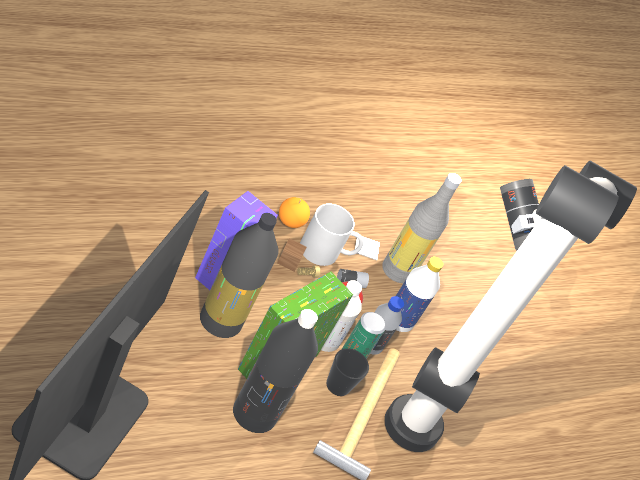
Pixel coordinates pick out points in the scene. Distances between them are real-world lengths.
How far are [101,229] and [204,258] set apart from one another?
225mm

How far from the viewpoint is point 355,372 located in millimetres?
2377

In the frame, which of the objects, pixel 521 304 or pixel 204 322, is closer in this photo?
pixel 521 304

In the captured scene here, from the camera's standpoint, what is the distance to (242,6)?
10.083 feet

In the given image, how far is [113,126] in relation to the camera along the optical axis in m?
2.639

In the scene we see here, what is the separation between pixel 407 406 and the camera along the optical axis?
2.330m

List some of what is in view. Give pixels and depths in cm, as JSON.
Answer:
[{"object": "bottle", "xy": [420, 232], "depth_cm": 251.4}, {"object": "cup", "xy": [346, 371], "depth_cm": 239.0}]

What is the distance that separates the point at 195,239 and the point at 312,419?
0.466m

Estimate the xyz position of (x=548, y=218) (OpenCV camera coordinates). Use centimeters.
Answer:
(35.7, -3.4, 188.4)

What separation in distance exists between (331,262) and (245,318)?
31.1 centimetres

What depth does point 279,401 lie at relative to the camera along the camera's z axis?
2.176m

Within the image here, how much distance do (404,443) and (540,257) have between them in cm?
56.3

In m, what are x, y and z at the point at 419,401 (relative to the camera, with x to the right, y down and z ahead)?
(0.189, 0.306, 2.287)

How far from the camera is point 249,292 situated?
2.266 meters

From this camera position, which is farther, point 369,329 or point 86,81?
point 86,81

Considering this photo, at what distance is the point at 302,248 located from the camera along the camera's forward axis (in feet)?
8.324

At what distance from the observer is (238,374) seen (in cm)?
232.2

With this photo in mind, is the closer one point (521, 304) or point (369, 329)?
point (521, 304)
